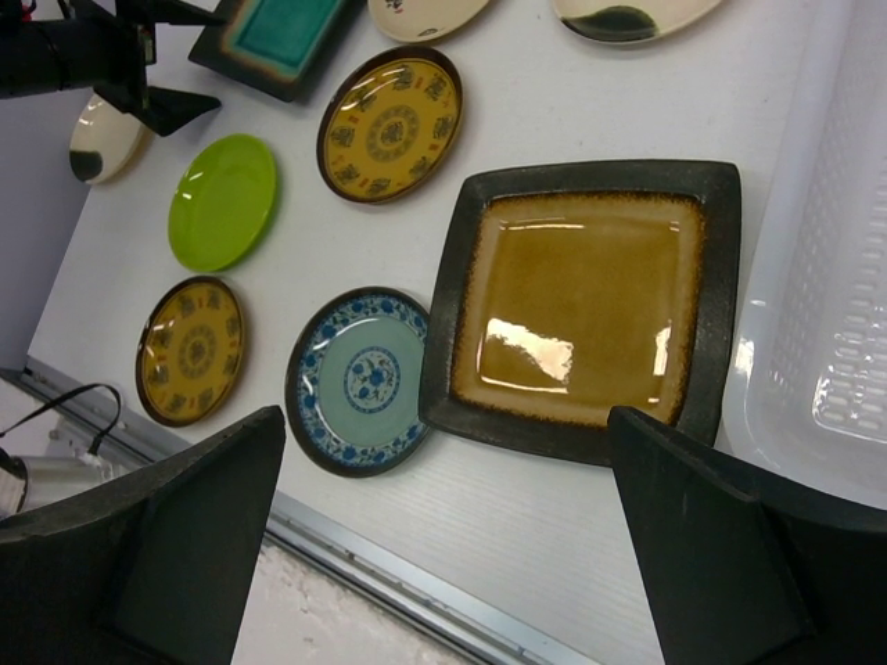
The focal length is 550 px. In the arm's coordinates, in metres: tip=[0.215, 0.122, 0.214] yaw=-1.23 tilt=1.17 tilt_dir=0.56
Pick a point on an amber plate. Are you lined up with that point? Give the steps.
Amber plate: at (582, 306)
Going straight down, the gripper lands at: (609, 459)
Gap right in the image ≈ -0.007 m
Gap up in the image ≈ 0.100 m
Image right, in the arm's axes = (cos(yaw), sin(yaw)) = (cos(-1.23), sin(-1.23)) = (0.334, -0.942)
Image up, in the arm's axes = (-sin(yaw), cos(yaw)) = (0.942, 0.334)
Move = gap right × image right + gap up × image up = -0.007 × (0.334, -0.942) + 0.100 × (0.942, 0.334) = (0.092, 0.040) m
Target = tip + move = (0.215, 0.122) + (0.092, 0.040) = (0.307, 0.162) m
Distance to move = √(0.092² + 0.040²) = 0.100 m
Lined up (within 0.02 m)? 0.100 ≥ 0.02, so no
